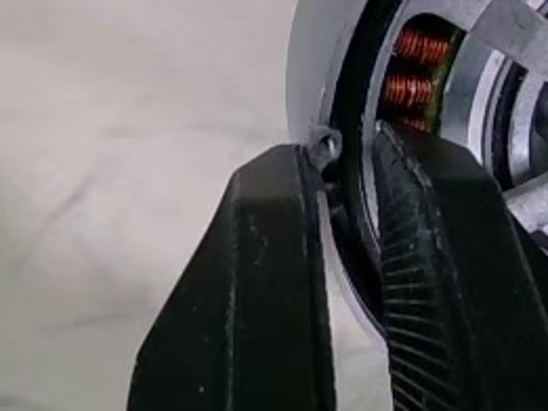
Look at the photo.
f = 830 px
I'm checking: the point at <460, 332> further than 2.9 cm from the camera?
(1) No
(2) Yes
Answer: (2) Yes
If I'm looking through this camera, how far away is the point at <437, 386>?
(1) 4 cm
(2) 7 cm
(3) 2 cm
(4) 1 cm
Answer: (2) 7 cm
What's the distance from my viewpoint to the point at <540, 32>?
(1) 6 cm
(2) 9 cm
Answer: (2) 9 cm
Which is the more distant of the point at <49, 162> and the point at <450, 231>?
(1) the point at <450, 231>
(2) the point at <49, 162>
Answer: (2) the point at <49, 162>
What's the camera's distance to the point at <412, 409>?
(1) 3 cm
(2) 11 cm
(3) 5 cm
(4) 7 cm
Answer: (4) 7 cm
